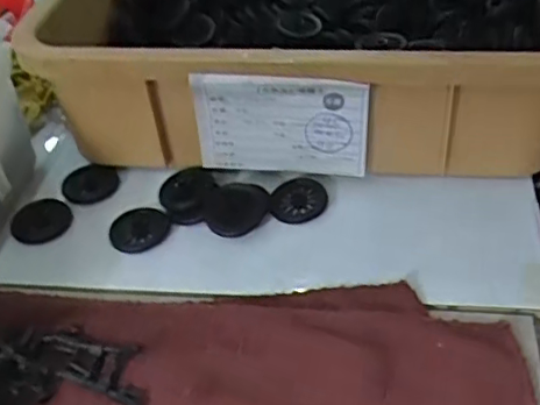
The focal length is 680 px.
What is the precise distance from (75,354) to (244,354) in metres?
0.09

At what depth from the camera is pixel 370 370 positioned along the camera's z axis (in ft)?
1.13

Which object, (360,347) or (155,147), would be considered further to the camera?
(155,147)

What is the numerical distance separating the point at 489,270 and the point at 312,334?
16.8cm

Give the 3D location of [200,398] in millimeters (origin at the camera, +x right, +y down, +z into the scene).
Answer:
(-35, 98, 341)

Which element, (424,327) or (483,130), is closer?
(424,327)

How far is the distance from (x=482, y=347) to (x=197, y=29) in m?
0.36

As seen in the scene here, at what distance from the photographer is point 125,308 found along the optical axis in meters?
0.39

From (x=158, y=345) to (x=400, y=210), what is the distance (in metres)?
0.18

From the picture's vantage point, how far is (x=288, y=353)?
1.167 ft

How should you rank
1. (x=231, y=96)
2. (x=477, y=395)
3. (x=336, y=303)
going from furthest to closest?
(x=231, y=96), (x=336, y=303), (x=477, y=395)

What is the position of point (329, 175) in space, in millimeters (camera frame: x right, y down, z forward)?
(40, -18, 452)

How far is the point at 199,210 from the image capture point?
43.4 centimetres

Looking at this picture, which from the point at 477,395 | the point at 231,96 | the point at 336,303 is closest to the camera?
the point at 477,395

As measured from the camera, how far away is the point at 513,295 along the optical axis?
47.9cm

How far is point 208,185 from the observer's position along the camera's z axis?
1.498ft

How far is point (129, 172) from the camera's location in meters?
0.49

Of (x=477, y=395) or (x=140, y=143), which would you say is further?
(x=140, y=143)

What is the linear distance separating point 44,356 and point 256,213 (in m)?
0.15

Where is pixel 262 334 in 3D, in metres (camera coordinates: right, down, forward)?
(-0.004, 0.071, 0.366)

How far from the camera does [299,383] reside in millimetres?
345

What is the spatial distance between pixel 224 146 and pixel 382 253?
131 millimetres

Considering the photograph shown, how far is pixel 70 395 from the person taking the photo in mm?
352
